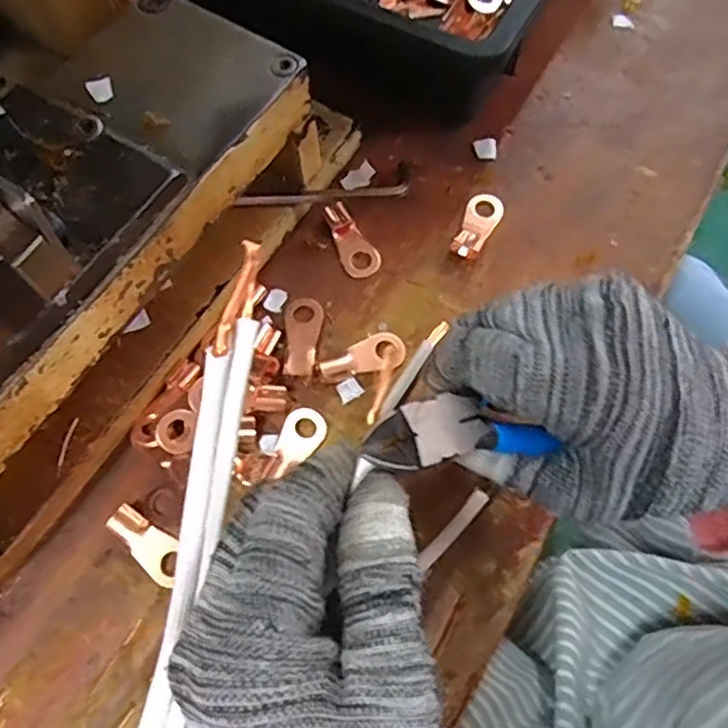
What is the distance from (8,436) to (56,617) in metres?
0.090

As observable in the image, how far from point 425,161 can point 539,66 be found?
96 mm

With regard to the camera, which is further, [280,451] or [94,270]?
[280,451]

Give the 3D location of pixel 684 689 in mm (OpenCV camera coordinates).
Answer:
(158, 160, 332)

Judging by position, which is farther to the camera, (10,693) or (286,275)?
(286,275)

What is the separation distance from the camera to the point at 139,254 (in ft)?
0.818

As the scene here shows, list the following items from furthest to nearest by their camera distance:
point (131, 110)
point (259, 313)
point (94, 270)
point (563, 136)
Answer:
point (563, 136), point (259, 313), point (131, 110), point (94, 270)

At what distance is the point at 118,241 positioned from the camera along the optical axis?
0.784 ft

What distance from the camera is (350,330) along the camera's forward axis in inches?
12.76

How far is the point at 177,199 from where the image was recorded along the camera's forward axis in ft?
0.831

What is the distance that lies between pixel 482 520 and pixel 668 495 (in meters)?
0.086

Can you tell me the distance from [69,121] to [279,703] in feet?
0.711

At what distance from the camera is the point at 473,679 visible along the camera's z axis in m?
0.266

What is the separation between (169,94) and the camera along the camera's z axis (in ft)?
0.885

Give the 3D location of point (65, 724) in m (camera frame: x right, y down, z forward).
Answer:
(-0.118, 0.142, 0.265)

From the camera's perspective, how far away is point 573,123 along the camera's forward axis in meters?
0.367

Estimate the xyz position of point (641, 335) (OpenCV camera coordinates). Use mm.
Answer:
(90, -9, 218)

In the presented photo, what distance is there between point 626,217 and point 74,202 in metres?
0.258

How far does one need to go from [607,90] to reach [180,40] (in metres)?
0.233

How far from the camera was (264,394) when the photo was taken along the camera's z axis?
12.02 inches

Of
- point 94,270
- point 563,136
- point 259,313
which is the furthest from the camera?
point 563,136

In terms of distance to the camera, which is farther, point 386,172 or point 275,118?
point 386,172

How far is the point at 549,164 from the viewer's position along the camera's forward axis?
1.183 feet
